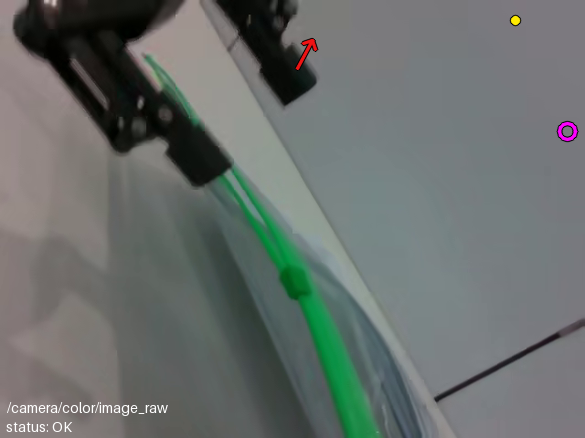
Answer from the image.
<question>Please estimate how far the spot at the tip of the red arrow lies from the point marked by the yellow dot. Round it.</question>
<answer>19 centimeters</answer>
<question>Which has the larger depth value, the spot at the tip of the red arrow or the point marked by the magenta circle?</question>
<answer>the spot at the tip of the red arrow</answer>
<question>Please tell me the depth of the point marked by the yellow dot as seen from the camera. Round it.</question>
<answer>40 centimeters</answer>
